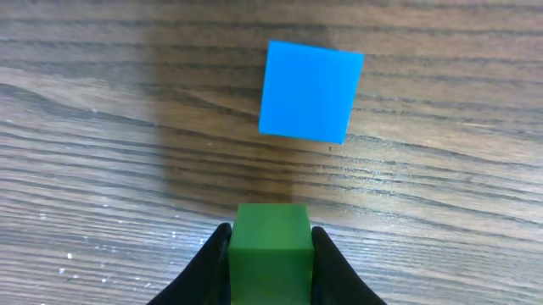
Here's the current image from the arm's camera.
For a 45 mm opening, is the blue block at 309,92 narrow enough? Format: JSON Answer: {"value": true}
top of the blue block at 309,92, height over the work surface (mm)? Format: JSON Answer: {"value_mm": 26}
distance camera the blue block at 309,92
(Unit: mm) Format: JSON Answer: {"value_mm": 80}
